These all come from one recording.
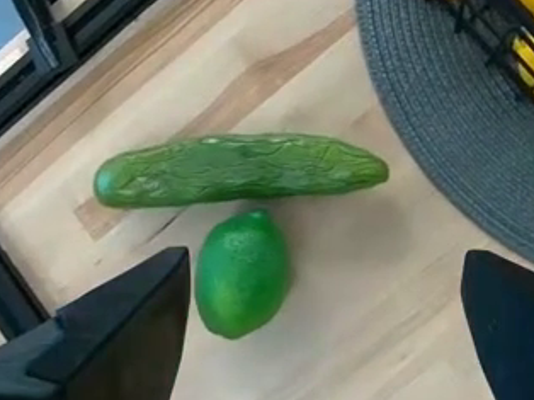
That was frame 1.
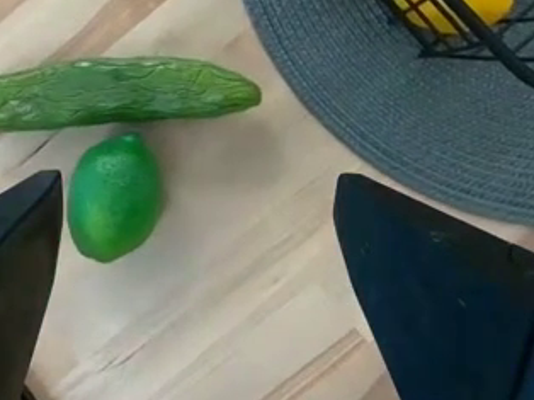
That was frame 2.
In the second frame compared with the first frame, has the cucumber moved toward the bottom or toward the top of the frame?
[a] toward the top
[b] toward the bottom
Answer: a
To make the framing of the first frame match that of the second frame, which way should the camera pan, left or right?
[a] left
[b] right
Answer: b
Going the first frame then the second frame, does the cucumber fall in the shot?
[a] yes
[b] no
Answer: b
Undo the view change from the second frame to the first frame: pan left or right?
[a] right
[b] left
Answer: a
